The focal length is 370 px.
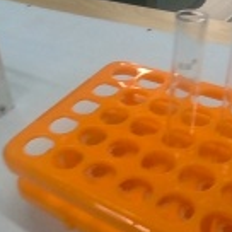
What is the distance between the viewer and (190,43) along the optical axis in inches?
7.02

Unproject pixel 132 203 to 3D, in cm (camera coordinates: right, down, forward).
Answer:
(0.8, 4.2, 17.6)

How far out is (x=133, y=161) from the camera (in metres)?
0.20

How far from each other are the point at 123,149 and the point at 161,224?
2.30 inches

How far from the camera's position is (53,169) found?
19.9 cm

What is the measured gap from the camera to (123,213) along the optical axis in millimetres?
173

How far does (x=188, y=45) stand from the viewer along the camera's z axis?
0.18m

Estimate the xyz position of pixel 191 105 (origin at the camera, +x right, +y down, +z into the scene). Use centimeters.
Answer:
(4.0, -0.5, 20.0)

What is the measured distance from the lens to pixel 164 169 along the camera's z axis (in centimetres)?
19.6

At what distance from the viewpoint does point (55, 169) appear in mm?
198

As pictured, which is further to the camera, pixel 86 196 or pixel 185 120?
pixel 185 120

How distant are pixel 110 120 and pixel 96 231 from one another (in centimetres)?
7.3

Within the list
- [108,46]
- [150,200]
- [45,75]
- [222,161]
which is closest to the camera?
[150,200]

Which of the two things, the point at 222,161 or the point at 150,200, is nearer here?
the point at 150,200

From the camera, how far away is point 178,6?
185.0 cm

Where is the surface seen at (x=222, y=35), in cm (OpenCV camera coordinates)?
(12.9, -9.7, 46.5)

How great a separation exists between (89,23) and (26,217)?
0.30 metres

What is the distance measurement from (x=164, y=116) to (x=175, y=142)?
2.3cm

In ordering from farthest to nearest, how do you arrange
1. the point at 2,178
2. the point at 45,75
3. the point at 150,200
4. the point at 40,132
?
1. the point at 45,75
2. the point at 2,178
3. the point at 40,132
4. the point at 150,200

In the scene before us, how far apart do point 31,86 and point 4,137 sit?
7.6 cm

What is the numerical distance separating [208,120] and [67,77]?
184mm

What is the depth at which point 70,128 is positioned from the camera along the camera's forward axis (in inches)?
9.76

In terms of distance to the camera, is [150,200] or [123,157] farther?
[123,157]
